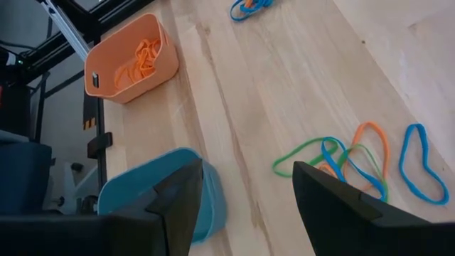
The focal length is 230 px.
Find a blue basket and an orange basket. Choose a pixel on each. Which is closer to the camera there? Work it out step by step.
Blue basket: at (125, 187), depth ≈ 30.5 cm
Orange basket: at (111, 56), depth ≈ 41.3 cm
Compare the depths: 30.5 < 41.3
Closer: blue basket
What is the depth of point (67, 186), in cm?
140.4
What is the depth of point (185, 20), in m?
0.417
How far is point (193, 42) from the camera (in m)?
0.393
